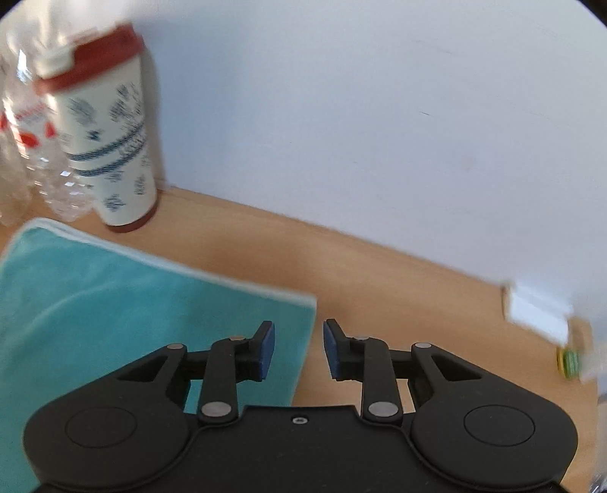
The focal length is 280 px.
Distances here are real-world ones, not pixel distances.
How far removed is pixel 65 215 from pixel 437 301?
42.9 centimetres

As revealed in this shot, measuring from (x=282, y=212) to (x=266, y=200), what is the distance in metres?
0.024

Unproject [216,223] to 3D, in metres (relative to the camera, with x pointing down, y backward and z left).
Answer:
(-0.033, -0.271, 0.084)

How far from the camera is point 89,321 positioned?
0.618 feet

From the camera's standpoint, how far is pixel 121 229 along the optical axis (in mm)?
245

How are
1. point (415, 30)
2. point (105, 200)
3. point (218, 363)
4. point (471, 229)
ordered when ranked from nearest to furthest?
1. point (218, 363)
2. point (415, 30)
3. point (105, 200)
4. point (471, 229)

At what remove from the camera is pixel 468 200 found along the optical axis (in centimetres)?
23.5

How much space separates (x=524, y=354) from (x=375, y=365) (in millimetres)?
288

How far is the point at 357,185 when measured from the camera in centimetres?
26.2

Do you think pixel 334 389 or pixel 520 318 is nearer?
pixel 334 389

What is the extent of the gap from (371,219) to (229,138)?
0.167 meters

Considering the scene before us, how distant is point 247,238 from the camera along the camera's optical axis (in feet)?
0.871

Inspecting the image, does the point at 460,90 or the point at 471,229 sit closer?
the point at 460,90

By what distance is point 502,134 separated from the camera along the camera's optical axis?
172 millimetres

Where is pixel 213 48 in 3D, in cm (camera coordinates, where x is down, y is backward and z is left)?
(-17.7, -18.3, 7.4)

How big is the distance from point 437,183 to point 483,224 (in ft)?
0.244

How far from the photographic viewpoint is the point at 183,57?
0.190 m

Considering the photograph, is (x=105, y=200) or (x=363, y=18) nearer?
(x=363, y=18)

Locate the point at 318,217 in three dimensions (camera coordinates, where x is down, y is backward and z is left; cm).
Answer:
(-4.0, -29.5, -2.0)

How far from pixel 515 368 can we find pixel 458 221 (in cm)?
17.5

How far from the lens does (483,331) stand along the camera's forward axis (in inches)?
9.44

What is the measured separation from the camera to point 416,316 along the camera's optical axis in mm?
241

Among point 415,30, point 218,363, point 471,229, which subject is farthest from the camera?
point 471,229
